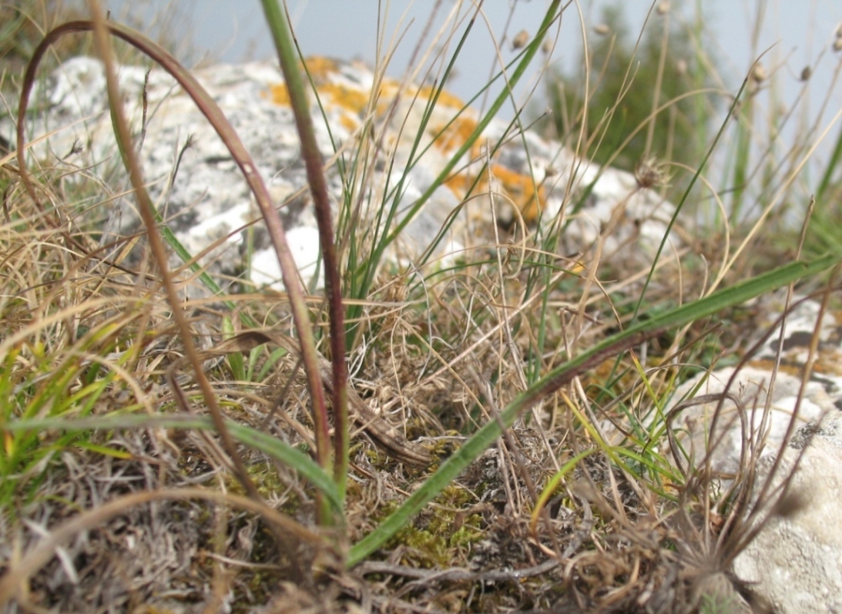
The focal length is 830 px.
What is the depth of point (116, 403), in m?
0.296
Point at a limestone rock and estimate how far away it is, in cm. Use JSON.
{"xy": [338, 133], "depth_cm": 59.1}
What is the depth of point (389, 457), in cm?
33.0
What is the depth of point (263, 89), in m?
0.611
